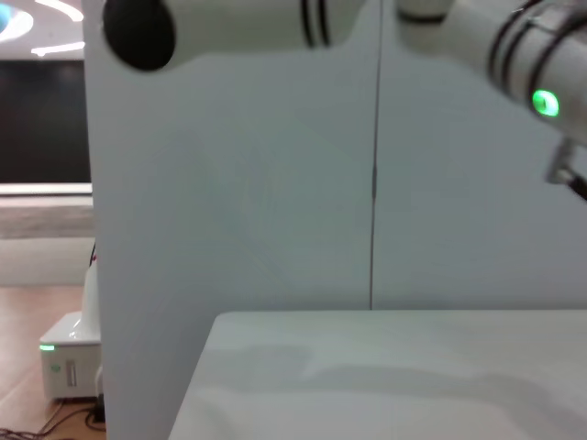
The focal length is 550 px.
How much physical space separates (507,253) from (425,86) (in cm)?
26.5

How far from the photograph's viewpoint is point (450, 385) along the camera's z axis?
551 millimetres

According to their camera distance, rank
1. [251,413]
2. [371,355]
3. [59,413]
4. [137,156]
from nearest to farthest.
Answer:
[251,413]
[371,355]
[137,156]
[59,413]

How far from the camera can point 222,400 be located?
50.4 cm

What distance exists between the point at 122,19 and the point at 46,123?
5.147m

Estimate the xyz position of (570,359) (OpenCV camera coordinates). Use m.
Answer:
(0.303, 0.156, 0.629)

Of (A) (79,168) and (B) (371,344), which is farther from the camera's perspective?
(A) (79,168)

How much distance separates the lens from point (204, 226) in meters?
0.765

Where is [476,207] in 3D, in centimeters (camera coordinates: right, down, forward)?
(24.8, -1.9, 78.2)

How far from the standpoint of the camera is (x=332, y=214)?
772 millimetres

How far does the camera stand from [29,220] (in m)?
5.345

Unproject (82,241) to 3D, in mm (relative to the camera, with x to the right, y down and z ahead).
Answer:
(-1756, 164, 4511)

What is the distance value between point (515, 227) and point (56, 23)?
16.268 ft

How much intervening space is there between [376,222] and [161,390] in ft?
1.291

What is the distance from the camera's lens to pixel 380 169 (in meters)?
0.763

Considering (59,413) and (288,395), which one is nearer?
(288,395)

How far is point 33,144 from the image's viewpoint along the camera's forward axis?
504.1 centimetres

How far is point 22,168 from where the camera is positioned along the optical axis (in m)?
5.074

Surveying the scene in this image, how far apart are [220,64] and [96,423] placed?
160.2 centimetres

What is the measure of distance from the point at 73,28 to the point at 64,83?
18.98 inches

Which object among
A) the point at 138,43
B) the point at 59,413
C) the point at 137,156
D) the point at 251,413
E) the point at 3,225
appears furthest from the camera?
the point at 3,225

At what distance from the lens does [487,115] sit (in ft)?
2.493
